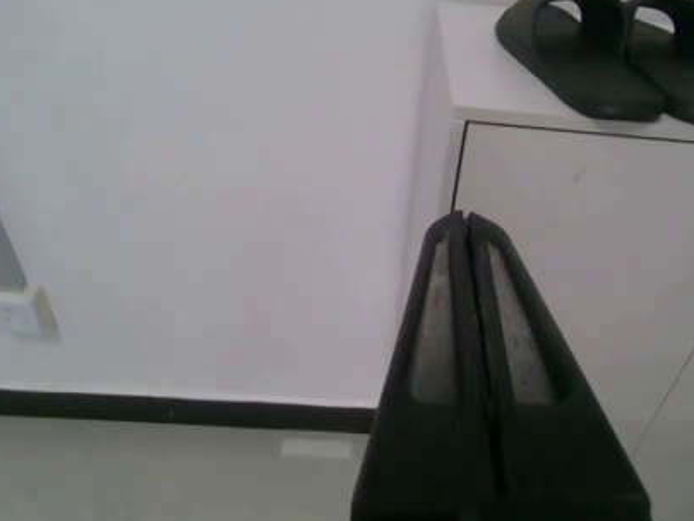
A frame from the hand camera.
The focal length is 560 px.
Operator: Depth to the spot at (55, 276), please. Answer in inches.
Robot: 34.4
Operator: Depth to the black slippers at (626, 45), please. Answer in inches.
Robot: 17.1
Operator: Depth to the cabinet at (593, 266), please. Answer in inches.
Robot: 17.1
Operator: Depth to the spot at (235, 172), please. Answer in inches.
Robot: 29.4
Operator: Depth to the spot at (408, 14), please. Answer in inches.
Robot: 24.1
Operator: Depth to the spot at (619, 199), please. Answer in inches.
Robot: 15.5
